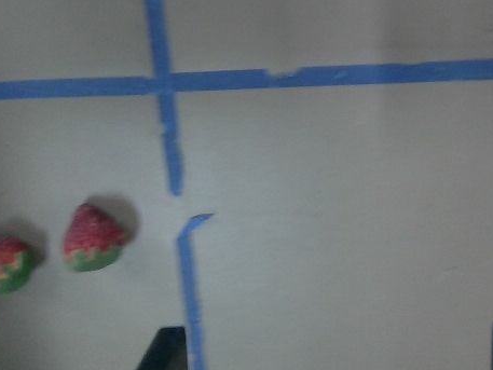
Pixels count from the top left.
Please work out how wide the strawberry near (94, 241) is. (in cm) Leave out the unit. 3.0
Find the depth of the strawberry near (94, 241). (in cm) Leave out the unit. 26.4
